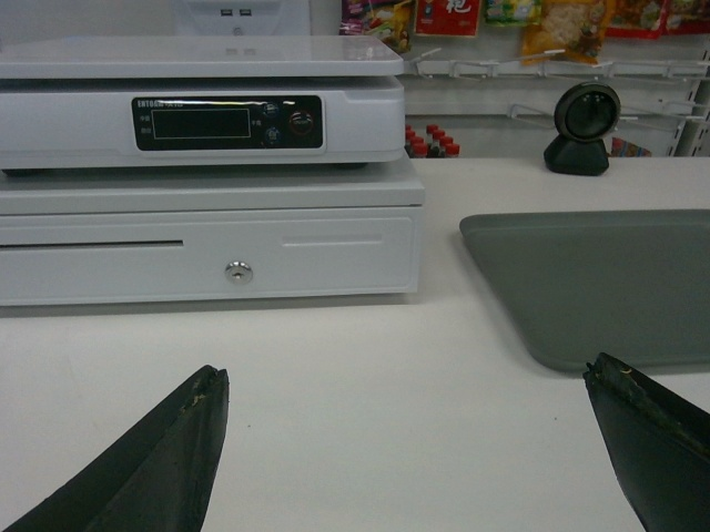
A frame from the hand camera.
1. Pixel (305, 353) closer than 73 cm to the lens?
yes
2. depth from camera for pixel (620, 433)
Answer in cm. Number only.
8.9
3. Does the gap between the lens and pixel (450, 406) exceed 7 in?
yes
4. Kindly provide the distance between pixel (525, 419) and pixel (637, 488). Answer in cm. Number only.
22.5
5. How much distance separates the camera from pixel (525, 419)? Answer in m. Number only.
0.296
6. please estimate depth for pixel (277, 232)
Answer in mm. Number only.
363
